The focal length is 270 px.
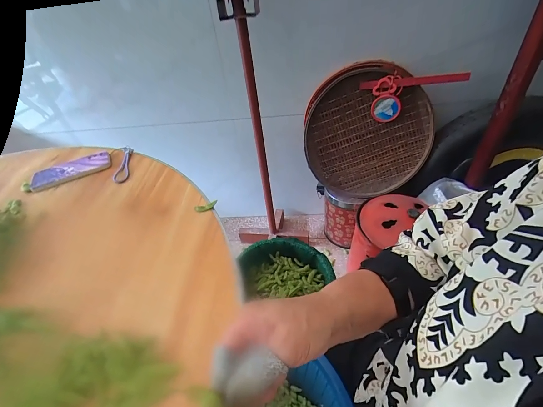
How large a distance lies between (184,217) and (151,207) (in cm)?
7.4

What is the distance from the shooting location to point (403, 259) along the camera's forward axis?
304 millimetres

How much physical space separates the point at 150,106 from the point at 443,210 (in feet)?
4.697

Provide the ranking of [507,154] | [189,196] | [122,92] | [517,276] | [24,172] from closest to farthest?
1. [517,276]
2. [189,196]
3. [24,172]
4. [507,154]
5. [122,92]

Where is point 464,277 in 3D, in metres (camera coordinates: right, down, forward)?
(0.145, 0.055, 0.204)

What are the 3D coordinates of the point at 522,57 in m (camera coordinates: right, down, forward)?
(0.762, -0.444, 0.824)

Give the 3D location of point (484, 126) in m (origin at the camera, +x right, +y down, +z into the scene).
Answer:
(0.821, -0.298, 1.047)

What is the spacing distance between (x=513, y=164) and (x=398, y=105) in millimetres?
523

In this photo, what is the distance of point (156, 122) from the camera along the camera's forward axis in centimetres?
144.9

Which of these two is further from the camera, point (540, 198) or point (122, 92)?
point (122, 92)

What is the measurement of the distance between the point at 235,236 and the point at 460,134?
113.9 centimetres

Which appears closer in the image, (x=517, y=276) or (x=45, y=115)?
(x=517, y=276)

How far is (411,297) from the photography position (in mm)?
281

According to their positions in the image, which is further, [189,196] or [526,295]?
[189,196]

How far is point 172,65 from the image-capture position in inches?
45.17

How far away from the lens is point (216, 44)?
91.9cm

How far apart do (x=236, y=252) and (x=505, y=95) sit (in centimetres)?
124.4

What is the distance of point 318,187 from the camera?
4.308 ft

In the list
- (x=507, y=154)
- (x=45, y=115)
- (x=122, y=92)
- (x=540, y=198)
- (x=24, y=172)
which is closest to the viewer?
(x=540, y=198)

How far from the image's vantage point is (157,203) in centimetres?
51.0

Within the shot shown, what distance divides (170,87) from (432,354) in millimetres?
1372

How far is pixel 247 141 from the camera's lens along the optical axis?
4.692ft

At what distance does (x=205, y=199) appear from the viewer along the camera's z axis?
1.670ft
